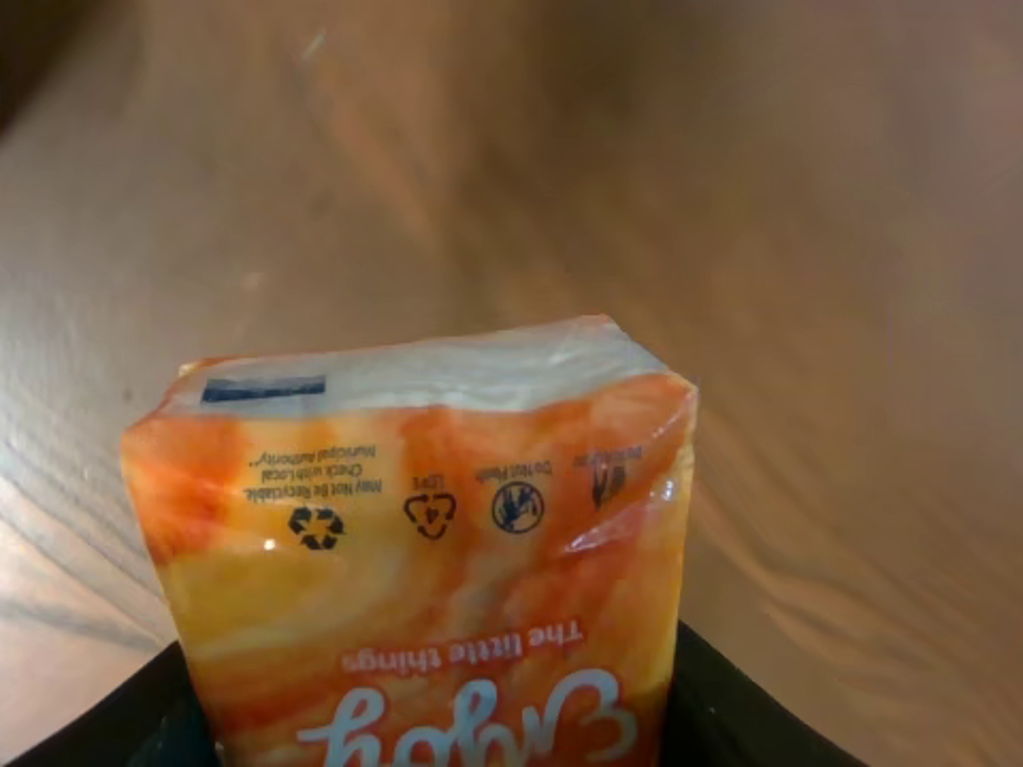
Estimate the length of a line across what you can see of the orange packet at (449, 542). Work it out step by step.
Actual span: about 5.1 cm
Opposite edges: (145, 542), (683, 542)
Apparent span = 683 - 145 = 538 px
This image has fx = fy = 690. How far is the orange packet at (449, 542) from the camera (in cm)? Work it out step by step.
Distance from the camera = focal length * actual span / apparent span = 690 * 5.1 / 538 = 6.5 cm
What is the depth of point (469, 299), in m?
0.274
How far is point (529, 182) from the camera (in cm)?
27.0
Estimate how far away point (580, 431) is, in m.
0.063
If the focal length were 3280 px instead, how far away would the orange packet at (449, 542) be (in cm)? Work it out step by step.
Distance from the camera = focal length * actual span / apparent span = 3280 * 5.1 / 538 = 31.1 cm
